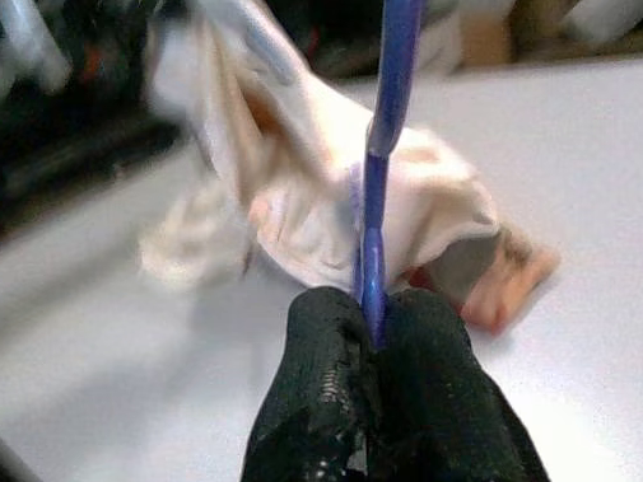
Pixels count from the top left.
**Question:** Compute the depth of pixel <558, 309> in camera coordinates. Use inches.
**Answer:** 11.4 inches

**Question:** Order pixel <5, 459> and pixel <620, 397> by distance to the camera: which is closest?
**Answer:** pixel <620, 397>

**Question:** How far would I have to move to get from pixel <620, 397> to pixel <616, 179> in a straight line? Use inches.
**Answer:** 8.6 inches

**Question:** What's the depth to pixel <119, 392>? Use inches.
**Answer:** 13.3 inches

**Question:** What's the camera depth reading for pixel <197, 314>? Use inches.
**Answer:** 15.5 inches

**Question:** how far away is pixel <213, 480> from the camera in this shot
Use inches.
**Answer:** 10.2 inches

